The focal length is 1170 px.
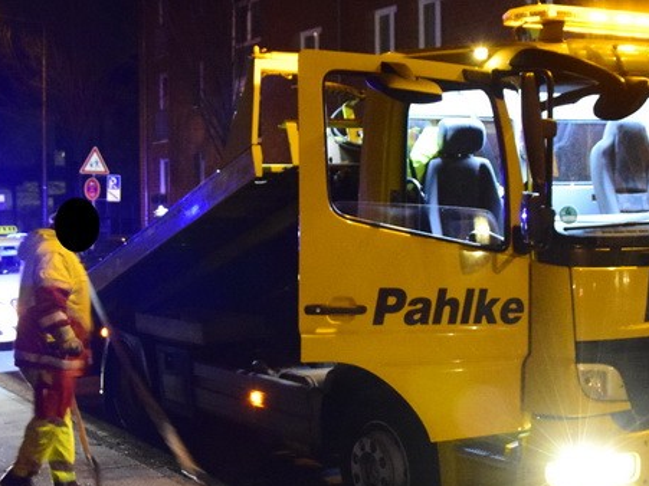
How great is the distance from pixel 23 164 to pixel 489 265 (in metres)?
58.1

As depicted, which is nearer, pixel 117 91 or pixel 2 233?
pixel 2 233

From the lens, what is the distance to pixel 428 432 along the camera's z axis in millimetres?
6119

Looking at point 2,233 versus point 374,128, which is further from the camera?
point 2,233

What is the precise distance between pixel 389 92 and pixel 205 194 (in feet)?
7.10

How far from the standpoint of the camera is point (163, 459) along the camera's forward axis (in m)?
8.95

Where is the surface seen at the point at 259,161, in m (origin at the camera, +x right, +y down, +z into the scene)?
(-0.38, -0.48, 6.92)

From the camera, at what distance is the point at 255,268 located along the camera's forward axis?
8029mm

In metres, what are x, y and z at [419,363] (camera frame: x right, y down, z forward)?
(0.50, 0.63, 6.14)

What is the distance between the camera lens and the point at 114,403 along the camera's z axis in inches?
423

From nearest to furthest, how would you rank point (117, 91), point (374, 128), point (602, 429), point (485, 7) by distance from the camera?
point (602, 429) → point (374, 128) → point (485, 7) → point (117, 91)

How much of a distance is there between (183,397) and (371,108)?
3257 millimetres

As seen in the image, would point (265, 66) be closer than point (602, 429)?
No

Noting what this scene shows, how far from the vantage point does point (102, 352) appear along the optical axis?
10939mm

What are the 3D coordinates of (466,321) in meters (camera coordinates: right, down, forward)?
(0.74, 0.41, 6.07)

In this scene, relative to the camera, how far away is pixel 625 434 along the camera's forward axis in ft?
18.6

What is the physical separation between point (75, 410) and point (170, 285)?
197cm

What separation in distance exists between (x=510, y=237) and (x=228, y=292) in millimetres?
3040

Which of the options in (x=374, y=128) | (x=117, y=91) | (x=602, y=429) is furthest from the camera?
(x=117, y=91)

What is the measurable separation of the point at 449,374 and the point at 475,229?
0.77 metres

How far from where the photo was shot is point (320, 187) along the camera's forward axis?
244 inches

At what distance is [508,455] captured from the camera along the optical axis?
5.89m

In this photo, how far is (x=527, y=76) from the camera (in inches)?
227
